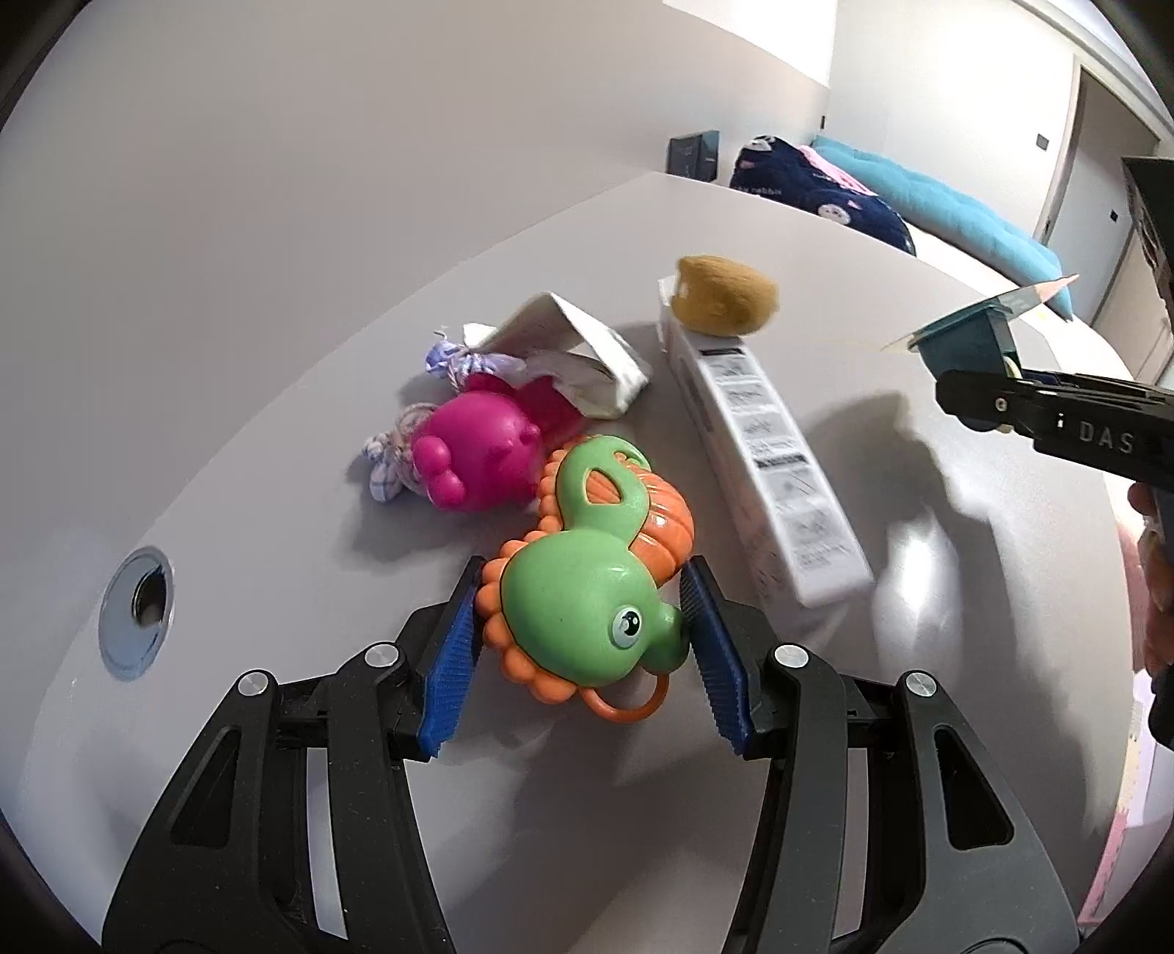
<question>I need the white carton @ [805, 555] at the green-and-orange toy. Do I move it left or right in the picture?
(A) left
(B) right</question>
<answer>A</answer>
<question>Is the green-and-orange toy too wide to be grasped by fingers that can open only to 7 centimeters?
(A) No
(B) Yes</question>
<answer>A</answer>
